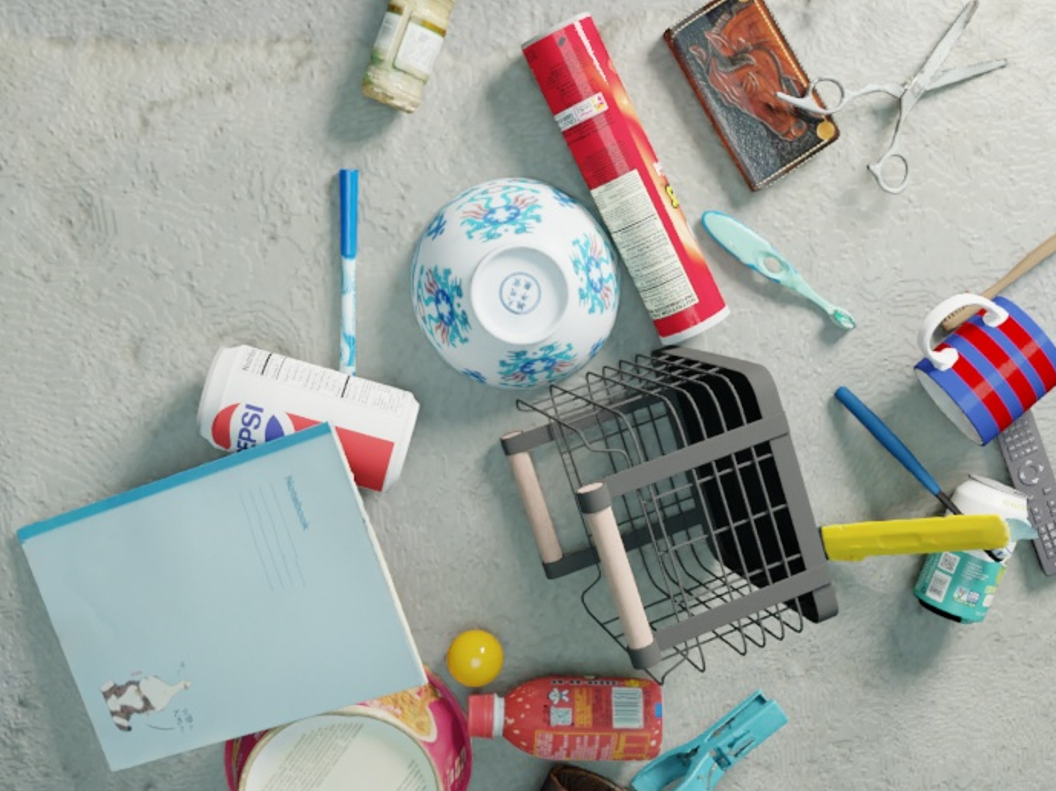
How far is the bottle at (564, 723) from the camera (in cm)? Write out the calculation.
Edge pixels: (468, 717), (661, 717)
Physical size across the line of sight ~ 13.9 cm
Size in pixels = 661 - 468 = 193 px
Focal length ~ 1410 px
Distance from the camera = focal length * physical size / size in pixels = 1410 * 13.9 / 193 = 101.5 cm
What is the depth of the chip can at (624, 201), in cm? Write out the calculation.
Edge pixels: (555, 29), (698, 334)
Physical size across the line of sight ~ 22.3 cm
Size in pixels = sqrt((698 - 555)**2 + (334 - 29)**2) = 337 px
Distance from the camera = focal length * physical size / size in pixels = 1410 * 22.3 / 337 = 93.3 cm
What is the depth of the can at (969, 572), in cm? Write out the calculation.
Edge pixels: (1006, 484), (949, 619)
Physical size across the line of sight ~ 10.6 cm
Size in pixels = sqrt((1006 - 949)**2 + (619 - 484)**2) = 147 px
Distance from the camera = focal length * physical size / size in pixels = 1410 * 10.6 / 147 = 101.7 cm
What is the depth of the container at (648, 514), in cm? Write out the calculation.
Edge pixels: (598, 368), (704, 669)
Physical size across the line of sight ~ 20.3 cm
Size in pixels = sqrt((704 - 598)**2 + (669 - 368)**2) = 319 px
Distance from the camera = focal length * physical size / size in pixels = 1410 * 20.3 / 319 = 89.7 cm
